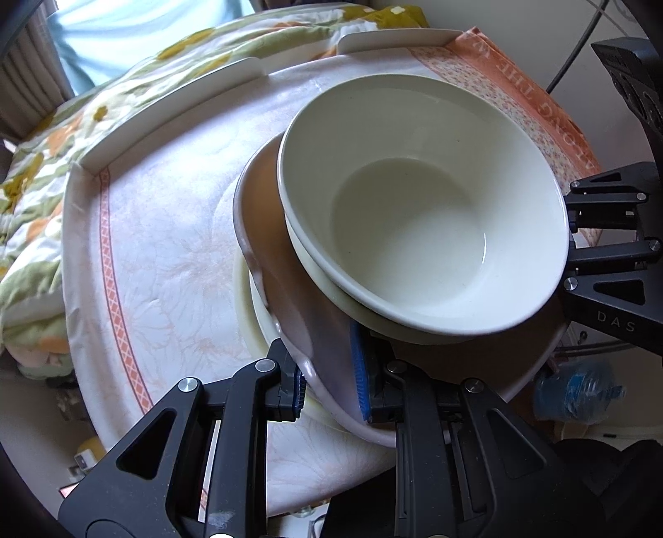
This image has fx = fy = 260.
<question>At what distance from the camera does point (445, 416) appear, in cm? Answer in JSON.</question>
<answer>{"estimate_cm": 6.5}</answer>
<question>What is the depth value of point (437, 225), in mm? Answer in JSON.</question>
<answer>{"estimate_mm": 116}</answer>
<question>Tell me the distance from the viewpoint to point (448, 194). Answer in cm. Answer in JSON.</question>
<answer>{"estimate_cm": 12.0}</answer>
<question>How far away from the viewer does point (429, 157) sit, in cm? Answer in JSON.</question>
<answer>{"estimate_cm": 12.2}</answer>
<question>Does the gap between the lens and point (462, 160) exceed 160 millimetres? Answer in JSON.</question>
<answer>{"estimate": false}</answer>
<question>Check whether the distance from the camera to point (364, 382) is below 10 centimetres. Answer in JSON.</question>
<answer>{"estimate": true}</answer>
